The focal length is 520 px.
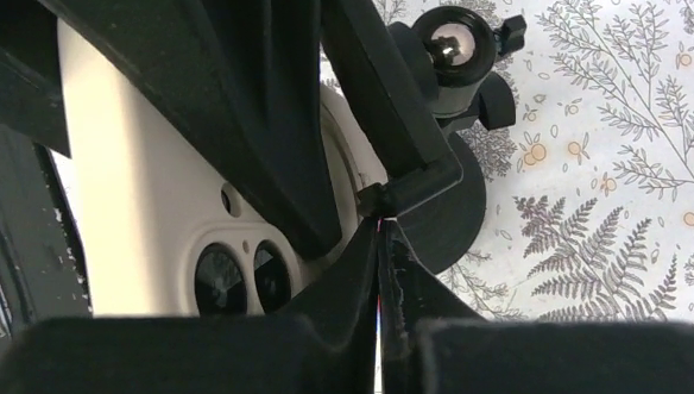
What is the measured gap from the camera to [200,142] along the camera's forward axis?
0.09 m

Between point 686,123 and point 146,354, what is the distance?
38.2 centimetres

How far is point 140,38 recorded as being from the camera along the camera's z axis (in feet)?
0.23

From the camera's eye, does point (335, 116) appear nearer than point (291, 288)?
No

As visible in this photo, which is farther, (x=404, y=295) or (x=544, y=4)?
(x=544, y=4)

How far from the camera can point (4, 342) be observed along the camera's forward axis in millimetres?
389

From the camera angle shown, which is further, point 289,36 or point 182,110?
point 289,36

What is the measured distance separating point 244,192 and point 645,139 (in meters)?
0.32

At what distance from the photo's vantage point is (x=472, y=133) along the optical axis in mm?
347

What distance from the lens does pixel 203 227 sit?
8.7 cm

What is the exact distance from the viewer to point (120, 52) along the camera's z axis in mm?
73

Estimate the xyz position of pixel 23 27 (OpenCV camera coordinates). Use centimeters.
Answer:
(-4.8, -2.5, 7.7)

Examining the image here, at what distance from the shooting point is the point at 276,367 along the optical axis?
34 mm

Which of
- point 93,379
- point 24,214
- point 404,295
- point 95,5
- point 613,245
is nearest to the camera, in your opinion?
point 93,379

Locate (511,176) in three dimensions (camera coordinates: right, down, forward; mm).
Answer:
(112, -14, 342)

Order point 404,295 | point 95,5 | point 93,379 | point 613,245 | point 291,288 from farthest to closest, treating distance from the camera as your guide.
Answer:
point 613,245
point 291,288
point 404,295
point 95,5
point 93,379

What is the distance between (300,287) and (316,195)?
20 mm

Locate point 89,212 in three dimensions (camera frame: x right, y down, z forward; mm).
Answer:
(-37, 2, 78)

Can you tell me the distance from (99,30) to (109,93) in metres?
0.01

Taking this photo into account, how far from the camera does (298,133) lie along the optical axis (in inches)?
4.47

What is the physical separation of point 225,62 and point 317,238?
1.88 inches

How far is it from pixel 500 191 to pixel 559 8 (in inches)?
5.24

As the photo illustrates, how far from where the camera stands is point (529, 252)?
340 mm
